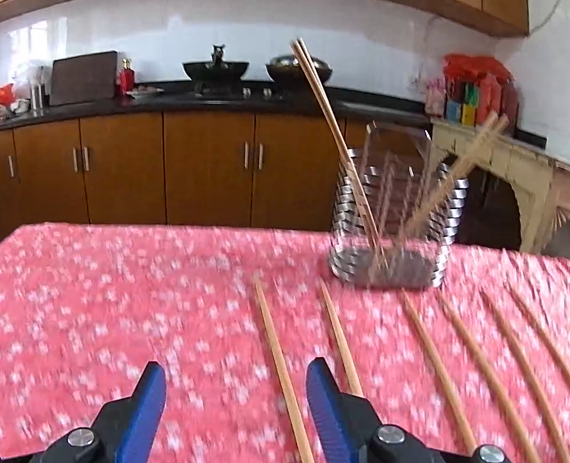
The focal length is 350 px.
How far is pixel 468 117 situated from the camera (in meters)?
1.778

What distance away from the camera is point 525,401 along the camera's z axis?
0.230m

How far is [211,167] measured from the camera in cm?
144.7

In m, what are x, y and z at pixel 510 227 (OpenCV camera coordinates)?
(0.934, -0.048, 1.246)

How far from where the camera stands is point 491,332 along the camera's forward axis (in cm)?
32.2

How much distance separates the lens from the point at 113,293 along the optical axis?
1.035 feet

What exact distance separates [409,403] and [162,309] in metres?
0.227

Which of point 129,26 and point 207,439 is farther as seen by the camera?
point 129,26

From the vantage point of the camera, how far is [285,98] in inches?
58.69

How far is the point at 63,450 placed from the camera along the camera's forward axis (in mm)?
55

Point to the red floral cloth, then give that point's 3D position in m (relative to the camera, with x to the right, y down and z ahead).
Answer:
(66, 337), at (-0.183, 0.086, 0.248)

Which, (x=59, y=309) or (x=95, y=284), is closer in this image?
(x=59, y=309)

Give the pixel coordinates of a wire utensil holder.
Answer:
(389,227)

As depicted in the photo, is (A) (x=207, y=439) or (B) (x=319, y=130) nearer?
(A) (x=207, y=439)

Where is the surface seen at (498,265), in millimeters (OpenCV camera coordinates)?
(339, 40, 483)

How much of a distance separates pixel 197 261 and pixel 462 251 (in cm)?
39.7

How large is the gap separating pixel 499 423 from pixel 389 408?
9.8cm

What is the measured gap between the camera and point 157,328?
27.8 centimetres

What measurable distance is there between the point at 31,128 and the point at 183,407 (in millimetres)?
1608
